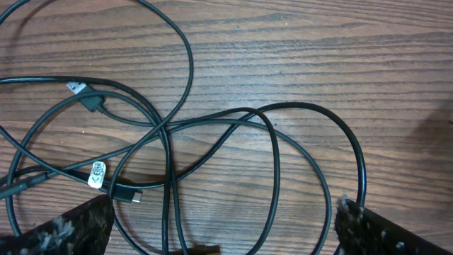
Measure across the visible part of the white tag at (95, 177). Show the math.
Real size ≈ 2.1 cm
Endpoints: (93, 187), (100, 161)
Size in pixels = √((100 - 93)² + (187 - 161)²) = 27 px
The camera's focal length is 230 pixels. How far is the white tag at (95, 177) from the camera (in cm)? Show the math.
Distance from the camera = focal length · real size / size in pixels = 230 · 2.1 / 27 = 17.9 cm
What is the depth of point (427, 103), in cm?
22.1
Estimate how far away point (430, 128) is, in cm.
22.0
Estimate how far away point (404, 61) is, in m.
0.220
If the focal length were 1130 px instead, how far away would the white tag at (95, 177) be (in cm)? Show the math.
Distance from the camera = focal length · real size / size in pixels = 1130 · 2.1 / 27 = 87.9 cm
